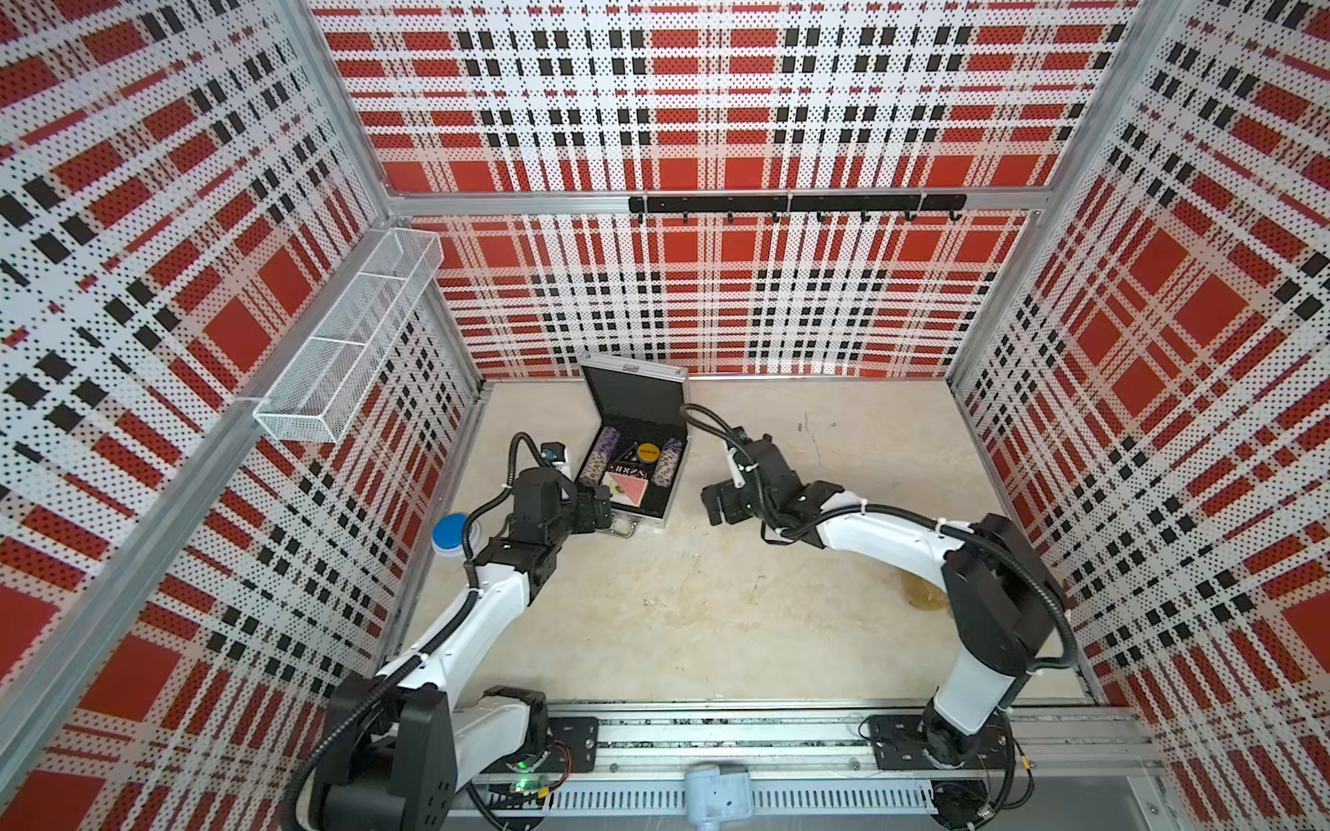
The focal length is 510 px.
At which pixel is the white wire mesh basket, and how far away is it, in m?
(318, 397), 0.693 m
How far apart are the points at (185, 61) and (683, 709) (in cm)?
104.4
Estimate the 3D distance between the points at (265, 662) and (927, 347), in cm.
133.9
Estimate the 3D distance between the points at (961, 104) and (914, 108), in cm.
7.2
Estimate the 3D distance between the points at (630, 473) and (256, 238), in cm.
67.2
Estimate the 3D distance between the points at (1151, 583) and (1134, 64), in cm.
76.1
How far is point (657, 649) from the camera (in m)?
0.840
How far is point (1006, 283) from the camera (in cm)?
103.1
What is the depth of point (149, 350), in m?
0.529
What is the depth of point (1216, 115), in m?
0.646
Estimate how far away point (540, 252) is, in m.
1.008
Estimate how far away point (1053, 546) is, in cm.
94.7
